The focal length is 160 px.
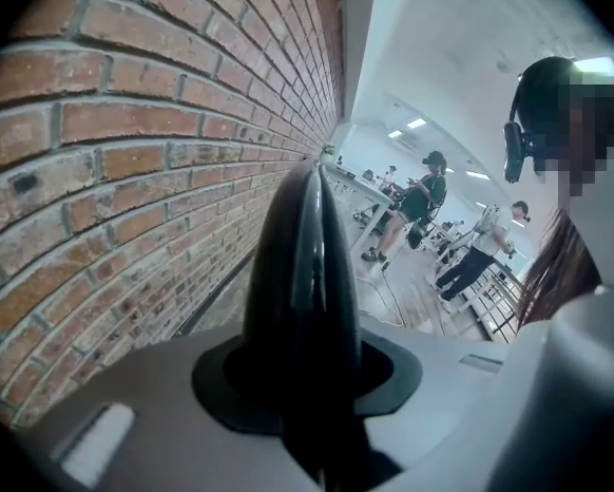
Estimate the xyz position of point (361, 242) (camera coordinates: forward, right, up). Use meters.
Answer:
(1.452, 0.511, 0.033)

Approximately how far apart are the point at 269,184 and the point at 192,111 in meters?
0.591

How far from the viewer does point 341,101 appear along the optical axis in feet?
4.265

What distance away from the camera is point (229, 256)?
73.5cm

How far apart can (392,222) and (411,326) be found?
1.168m

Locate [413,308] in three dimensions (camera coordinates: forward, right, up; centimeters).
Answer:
(154.6, 118.7, -71.7)

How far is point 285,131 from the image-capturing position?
1.984 ft

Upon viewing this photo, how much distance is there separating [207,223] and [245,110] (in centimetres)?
33.8

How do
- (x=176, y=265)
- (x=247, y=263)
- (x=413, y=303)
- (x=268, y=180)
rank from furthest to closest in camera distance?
(x=413, y=303), (x=247, y=263), (x=268, y=180), (x=176, y=265)

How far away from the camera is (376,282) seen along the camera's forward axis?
166.3cm

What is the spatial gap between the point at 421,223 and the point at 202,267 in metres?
2.193

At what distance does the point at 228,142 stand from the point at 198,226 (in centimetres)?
24.5

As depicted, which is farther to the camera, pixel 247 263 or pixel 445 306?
pixel 445 306

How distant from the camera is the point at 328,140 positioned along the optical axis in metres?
1.883

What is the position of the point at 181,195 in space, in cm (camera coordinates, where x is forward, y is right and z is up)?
(28.8, -27.5, 10.8)

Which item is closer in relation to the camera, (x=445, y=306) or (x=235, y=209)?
(x=235, y=209)

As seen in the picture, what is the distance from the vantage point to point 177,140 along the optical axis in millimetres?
206

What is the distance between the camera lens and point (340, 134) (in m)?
2.023

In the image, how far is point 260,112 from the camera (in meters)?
0.374

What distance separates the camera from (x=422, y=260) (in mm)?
3131

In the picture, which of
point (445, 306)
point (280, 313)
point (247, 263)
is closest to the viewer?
point (280, 313)

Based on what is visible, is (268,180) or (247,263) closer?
(268,180)

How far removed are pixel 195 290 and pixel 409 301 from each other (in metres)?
2.028
